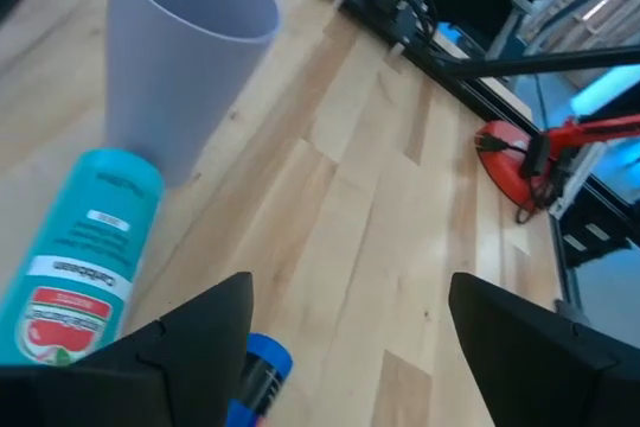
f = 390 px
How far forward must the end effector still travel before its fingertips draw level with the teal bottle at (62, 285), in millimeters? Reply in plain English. Along the tool axis, the teal bottle at (62, 285) sits beyond the tool tip by 40 millimeters.
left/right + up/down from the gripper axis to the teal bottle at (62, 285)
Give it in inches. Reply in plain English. Aligning the claw with the teal bottle at (62, 285) in gripper coordinates takes 4.6 inches to the left and 0.9 inches down.
